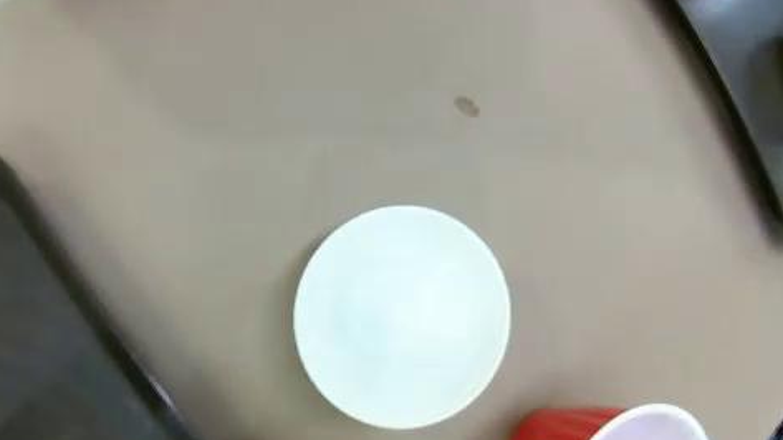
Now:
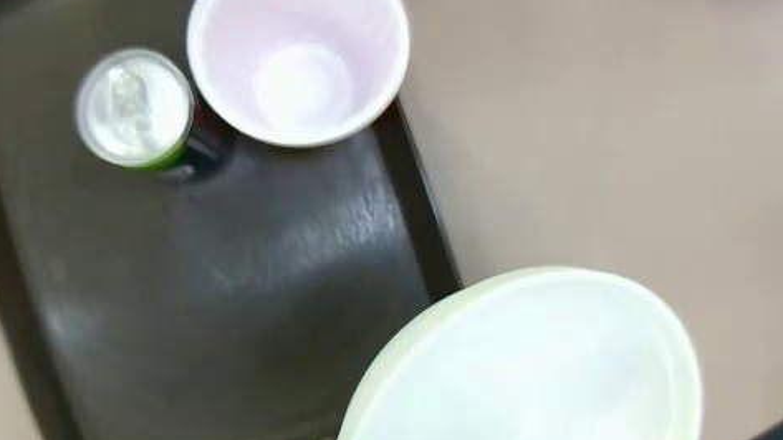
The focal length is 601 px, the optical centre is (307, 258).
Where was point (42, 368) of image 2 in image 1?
out of view
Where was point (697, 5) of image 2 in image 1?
[495, 134]
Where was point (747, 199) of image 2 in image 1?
[606, 331]
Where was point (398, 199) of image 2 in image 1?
out of view
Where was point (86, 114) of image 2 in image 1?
out of view
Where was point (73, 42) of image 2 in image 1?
out of view
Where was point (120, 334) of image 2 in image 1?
out of view
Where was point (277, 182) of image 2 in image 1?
out of view
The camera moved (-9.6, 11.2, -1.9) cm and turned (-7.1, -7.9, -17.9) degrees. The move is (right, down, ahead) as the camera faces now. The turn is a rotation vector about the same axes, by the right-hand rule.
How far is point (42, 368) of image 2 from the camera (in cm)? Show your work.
Match in image 1: out of view, so can't triangulate
Estimated depth ≈ 37.8 cm
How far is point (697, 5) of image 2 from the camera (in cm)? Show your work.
Match in image 1: (495, 134)
Lens distortion: too large to triangulate
Estimated depth ≈ 34.2 cm
